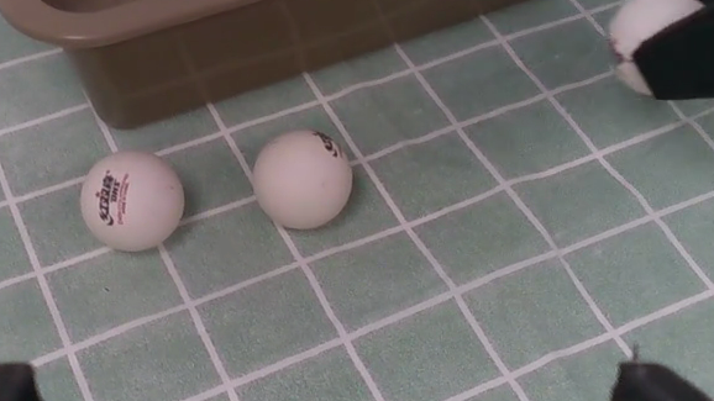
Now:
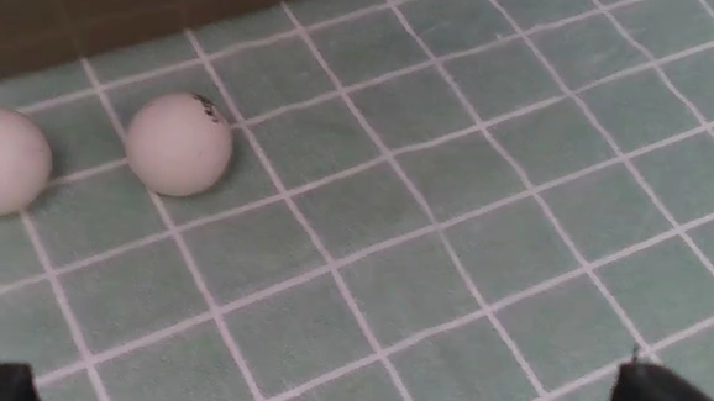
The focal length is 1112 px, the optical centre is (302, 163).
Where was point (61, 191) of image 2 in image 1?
[195, 228]
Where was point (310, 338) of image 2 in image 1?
[438, 362]
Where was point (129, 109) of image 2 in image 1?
[254, 148]
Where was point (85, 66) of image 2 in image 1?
[212, 110]
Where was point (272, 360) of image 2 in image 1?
[401, 383]
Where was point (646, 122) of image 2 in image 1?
out of view
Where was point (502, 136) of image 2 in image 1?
[618, 163]
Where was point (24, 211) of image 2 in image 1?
[162, 247]
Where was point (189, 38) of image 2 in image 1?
[307, 81]
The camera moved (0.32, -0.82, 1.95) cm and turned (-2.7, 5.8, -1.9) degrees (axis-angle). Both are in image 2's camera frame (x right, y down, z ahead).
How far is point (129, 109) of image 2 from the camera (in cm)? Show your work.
In image 1: (254, 148)
Lens distortion: small
Without the rotation = (254, 148) rotated by (2.7, -5.8, 1.9) degrees = (142, 92)
Parallax in y = 92 − 109 = -17 px
Pixels from centre = 92 − 163 = -71 px
Depth = (focal length × move down − pixels from centre × move ahead) ÷ parallax = (1112 × (-0.82) − (-71) × 1.95) ÷ (-17) = (-911.84 − (-138.45)) ÷ (-17) = -773.39 ÷ (-17) = 45.5 cm
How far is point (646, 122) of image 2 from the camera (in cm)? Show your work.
In image 1: out of view, so can't triangulate
Depth ≈ 49.3 cm
